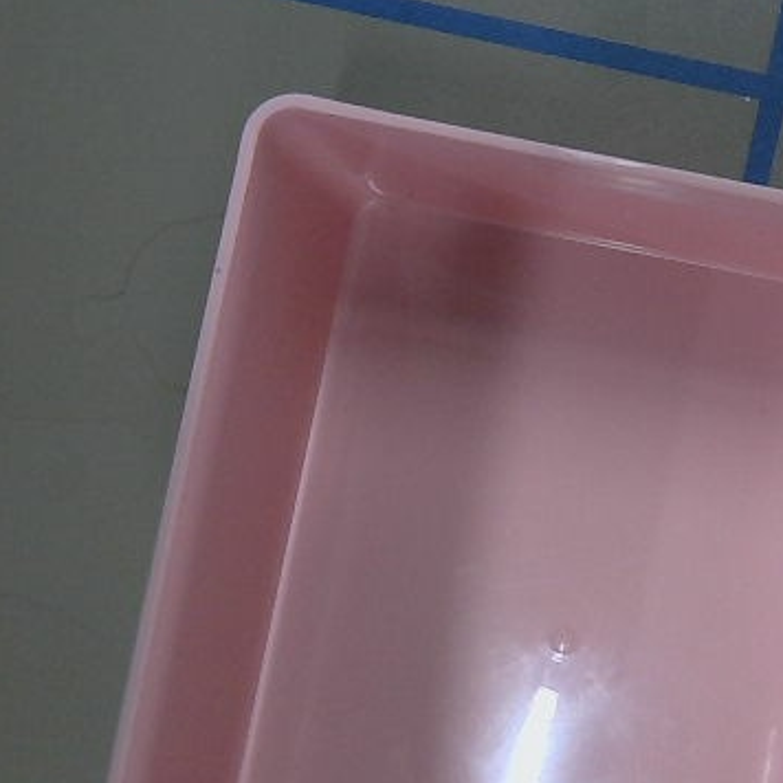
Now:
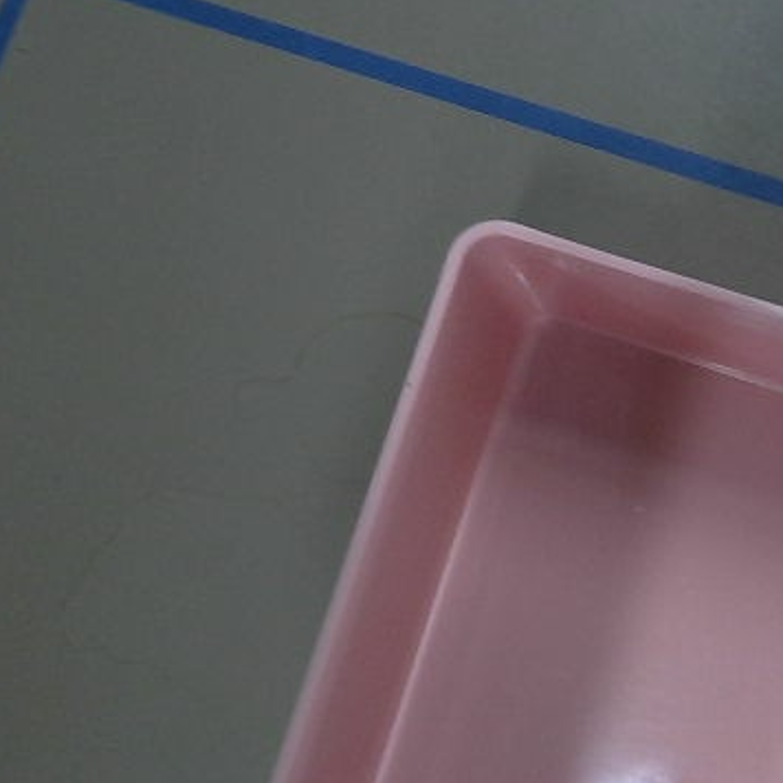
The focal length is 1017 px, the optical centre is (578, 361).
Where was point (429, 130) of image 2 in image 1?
[236, 21]
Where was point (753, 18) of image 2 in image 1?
out of view
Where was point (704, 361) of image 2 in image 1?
[539, 227]
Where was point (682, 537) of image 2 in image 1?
[536, 402]
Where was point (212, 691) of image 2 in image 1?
[88, 609]
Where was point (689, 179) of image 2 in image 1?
[506, 46]
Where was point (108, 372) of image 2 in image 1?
out of view
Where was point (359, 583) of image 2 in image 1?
[195, 471]
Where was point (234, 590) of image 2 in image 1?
[97, 508]
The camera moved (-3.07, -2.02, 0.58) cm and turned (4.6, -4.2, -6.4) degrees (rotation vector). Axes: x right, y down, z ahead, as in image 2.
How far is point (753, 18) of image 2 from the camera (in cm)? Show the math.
Same point in image 1: out of view, so can't triangulate
Estimated depth ~ 40.5 cm
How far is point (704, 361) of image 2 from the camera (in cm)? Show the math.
Same point in image 1: (539, 227)
Lens distortion: small
Without the rotation = (539, 227) rotated by (-4.6, 4.2, 6.4) degrees = (624, 310)
Disparity in x = 624 - 704 = -80 px
Pixels from centre = 624 - 578 = 46 px
Depth = (focal length * move right - pixels from centre * move ahead) / disparity = (1017 * (-3.07) - 46 * 0.58) / (-80) = (-3122.19 - 26.68) / (-80) = -3148.87 / (-80) = 39.4 cm
